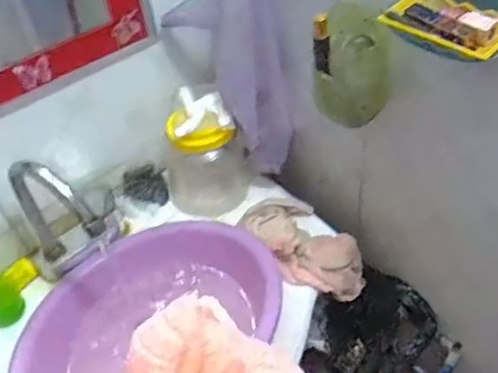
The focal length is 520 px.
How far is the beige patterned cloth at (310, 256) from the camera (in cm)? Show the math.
Edge pixels: (249, 208), (363, 289)
True size ≈ 22.6 cm
Apparent size = sqrt((363 - 249)^2 + (289 - 208)^2) = 140 px
Distance from the camera = focal length * true size / apparent size = 520 * 22.6 / 140 = 83.9 cm
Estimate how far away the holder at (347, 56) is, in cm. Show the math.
Edge pixels: (352, 1), (352, 127)
True size ≈ 16.3 cm
Apparent size = 127 - 1 = 126 px
Distance from the camera = focal length * true size / apparent size = 520 * 16.3 / 126 = 67.3 cm
